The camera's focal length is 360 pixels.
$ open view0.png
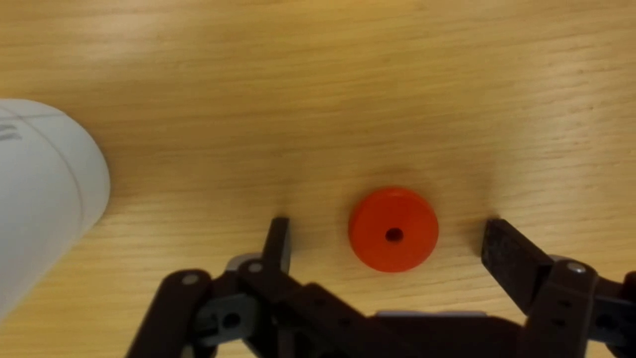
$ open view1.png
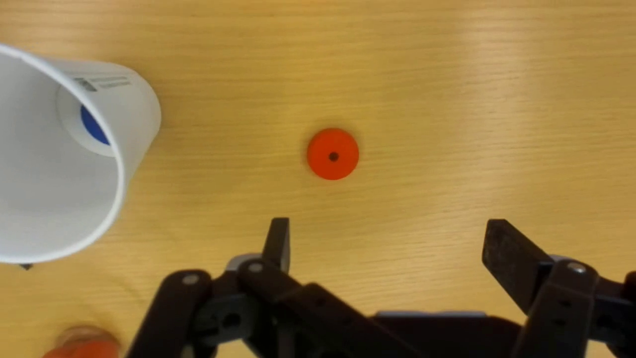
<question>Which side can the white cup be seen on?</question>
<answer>left</answer>
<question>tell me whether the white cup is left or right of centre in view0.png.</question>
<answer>left</answer>
